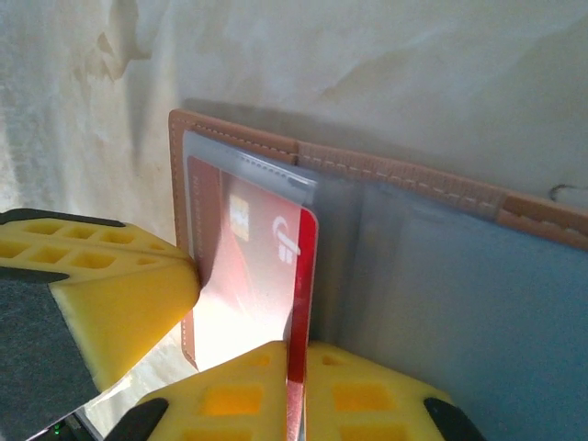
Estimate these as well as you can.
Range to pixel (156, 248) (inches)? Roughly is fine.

roughly 5 in

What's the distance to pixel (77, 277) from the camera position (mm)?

roughly 94 mm

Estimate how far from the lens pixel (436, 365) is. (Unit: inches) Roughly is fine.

roughly 3 in

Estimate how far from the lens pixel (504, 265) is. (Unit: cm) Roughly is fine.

roughly 6 cm

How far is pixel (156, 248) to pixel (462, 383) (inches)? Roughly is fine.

roughly 4 in

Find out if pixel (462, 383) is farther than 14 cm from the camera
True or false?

false

